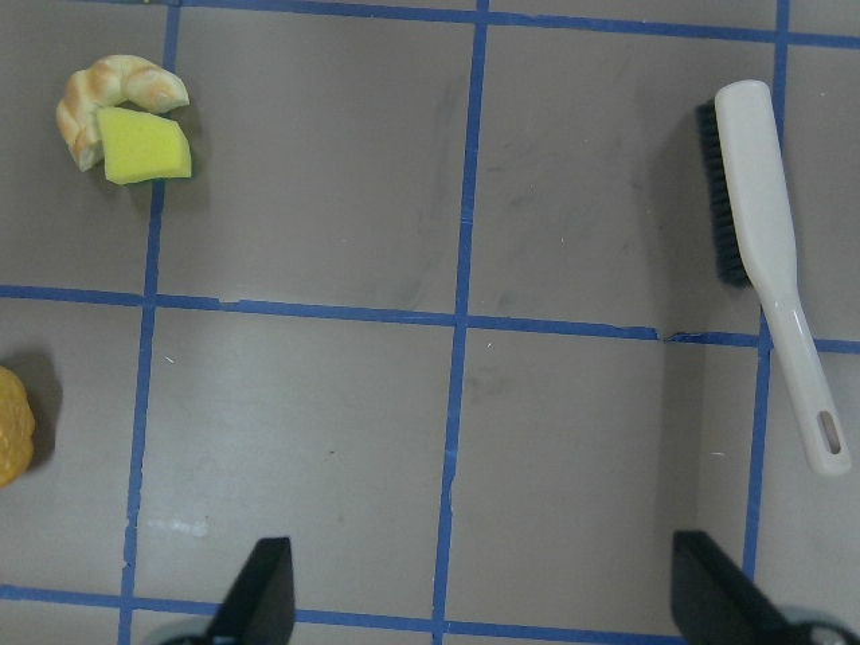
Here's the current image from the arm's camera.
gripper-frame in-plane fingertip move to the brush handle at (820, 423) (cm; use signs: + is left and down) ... -24.8, 3.6
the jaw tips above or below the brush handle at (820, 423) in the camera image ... below
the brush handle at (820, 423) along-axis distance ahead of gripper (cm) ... 26.0
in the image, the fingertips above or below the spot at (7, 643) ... above
